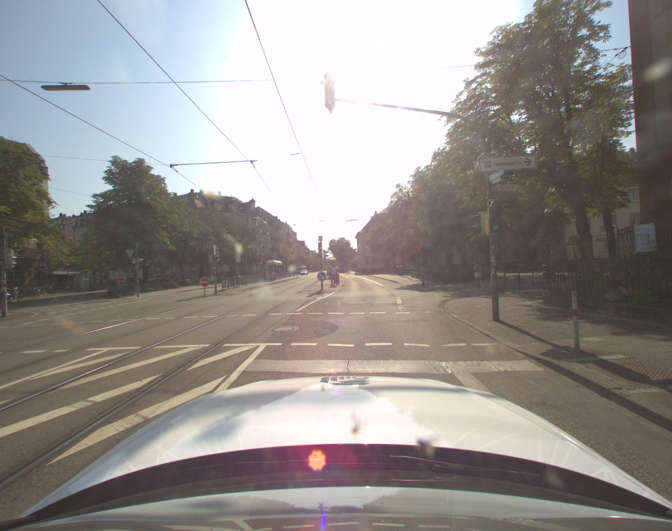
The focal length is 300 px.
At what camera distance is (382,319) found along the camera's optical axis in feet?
28.0

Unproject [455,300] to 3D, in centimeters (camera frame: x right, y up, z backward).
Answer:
(501, -145, -1236)

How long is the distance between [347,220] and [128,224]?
84.7 feet

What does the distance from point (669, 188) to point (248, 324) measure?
1533cm

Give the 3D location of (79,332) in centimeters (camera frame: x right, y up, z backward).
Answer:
(-725, -187, -856)

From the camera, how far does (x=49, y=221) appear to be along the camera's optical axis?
26.8 meters

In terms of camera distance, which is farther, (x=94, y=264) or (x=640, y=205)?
(x=94, y=264)

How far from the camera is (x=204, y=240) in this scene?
38902 mm

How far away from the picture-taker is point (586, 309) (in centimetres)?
760

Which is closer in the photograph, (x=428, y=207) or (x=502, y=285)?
(x=502, y=285)

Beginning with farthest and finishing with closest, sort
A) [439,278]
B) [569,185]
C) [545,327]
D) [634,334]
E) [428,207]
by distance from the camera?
[428,207] > [439,278] > [569,185] > [545,327] > [634,334]

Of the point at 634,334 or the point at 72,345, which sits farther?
the point at 72,345

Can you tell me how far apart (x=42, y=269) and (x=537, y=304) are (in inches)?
1932

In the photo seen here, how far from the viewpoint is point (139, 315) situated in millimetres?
11828

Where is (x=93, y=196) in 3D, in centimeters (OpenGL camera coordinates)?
(-2313, 646, -2871)

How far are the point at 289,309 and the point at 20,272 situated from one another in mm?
44827

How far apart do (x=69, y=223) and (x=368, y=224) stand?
79.6 metres

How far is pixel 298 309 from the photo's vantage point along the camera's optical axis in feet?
36.5

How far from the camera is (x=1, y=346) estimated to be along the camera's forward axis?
290 inches

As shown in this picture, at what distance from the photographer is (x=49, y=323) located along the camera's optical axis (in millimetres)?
11296

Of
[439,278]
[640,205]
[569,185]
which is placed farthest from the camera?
[439,278]

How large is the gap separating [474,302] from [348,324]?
18.8 feet

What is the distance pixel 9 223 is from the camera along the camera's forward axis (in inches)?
939
